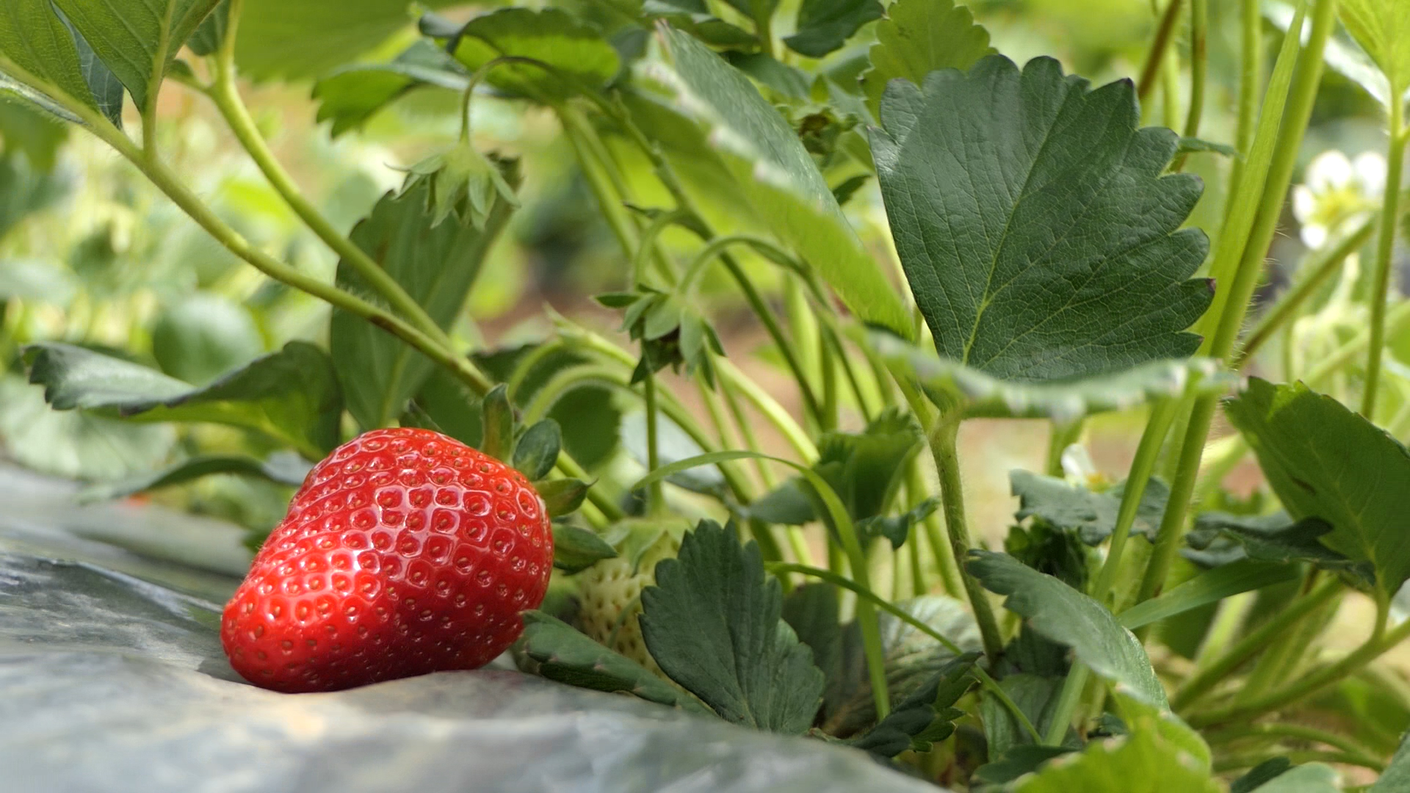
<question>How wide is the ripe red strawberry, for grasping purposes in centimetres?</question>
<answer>It's about 3.1 centimeters across.</answer>
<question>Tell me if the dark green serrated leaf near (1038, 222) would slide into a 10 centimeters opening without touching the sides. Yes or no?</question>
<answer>Yes</answer>
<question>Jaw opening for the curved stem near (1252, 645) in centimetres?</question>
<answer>About 0.3 centimeters across.</answer>
